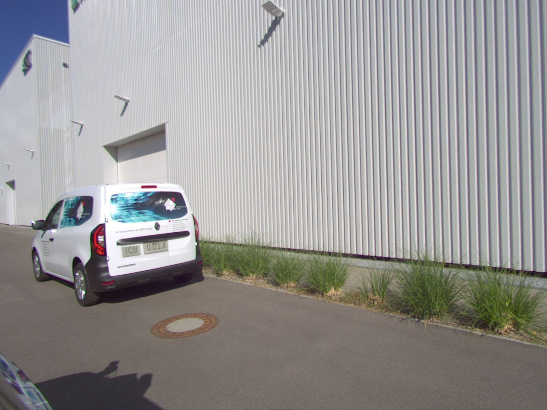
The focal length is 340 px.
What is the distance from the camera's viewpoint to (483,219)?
5600mm

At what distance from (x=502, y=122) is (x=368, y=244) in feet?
10.4

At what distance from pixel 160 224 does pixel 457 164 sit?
5.05 m

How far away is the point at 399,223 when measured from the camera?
21.6 feet

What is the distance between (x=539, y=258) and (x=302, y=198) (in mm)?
4744

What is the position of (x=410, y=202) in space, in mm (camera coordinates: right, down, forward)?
(2624, -48, 6456)

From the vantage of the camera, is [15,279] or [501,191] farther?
[15,279]

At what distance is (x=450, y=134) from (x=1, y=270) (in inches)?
424

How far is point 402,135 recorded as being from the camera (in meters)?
6.46

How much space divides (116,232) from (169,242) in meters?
0.84

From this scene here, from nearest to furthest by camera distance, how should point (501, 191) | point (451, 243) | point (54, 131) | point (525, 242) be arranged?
point (525, 242) → point (501, 191) → point (451, 243) → point (54, 131)

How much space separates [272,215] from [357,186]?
2.67 metres

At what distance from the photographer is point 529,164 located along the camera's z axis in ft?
17.0

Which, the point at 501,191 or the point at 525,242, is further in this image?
the point at 501,191

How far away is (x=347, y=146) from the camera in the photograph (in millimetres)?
7354

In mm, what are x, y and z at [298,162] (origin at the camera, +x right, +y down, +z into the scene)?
(613, -1007, 8323)

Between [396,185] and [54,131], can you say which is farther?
[54,131]

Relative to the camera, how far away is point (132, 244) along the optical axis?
5.01 m

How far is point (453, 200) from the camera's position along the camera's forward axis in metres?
5.92

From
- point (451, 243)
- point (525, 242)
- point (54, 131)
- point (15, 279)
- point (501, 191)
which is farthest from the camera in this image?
point (54, 131)

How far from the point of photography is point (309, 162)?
8.11 m

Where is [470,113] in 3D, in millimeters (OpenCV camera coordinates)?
(3356, -1509, 5693)

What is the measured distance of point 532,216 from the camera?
511 centimetres
